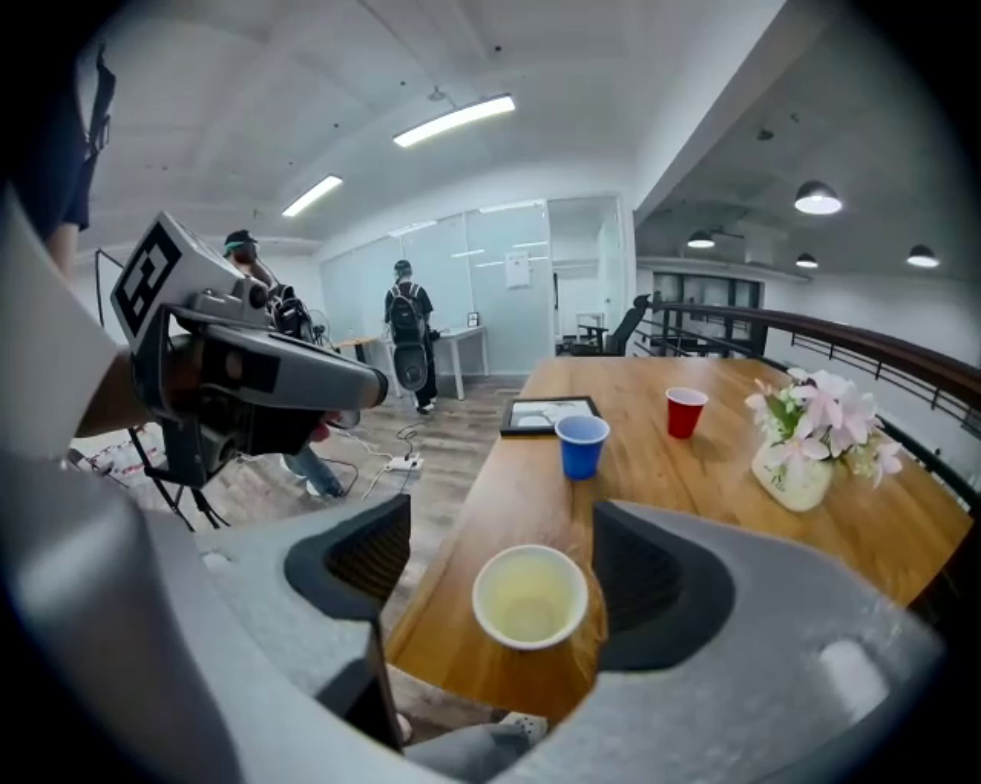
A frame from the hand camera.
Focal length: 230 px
the blue cup seen at (580,434) to the red cup seen at (685,405) straight line ... 20.3 cm
breadth of the blue cup seen at (580,434) ... 5.8 cm
sensor-to-blue cup seen at (580,434) distance ... 33.7 cm
the red cup seen at (685,405) camera range ... 33.2 cm
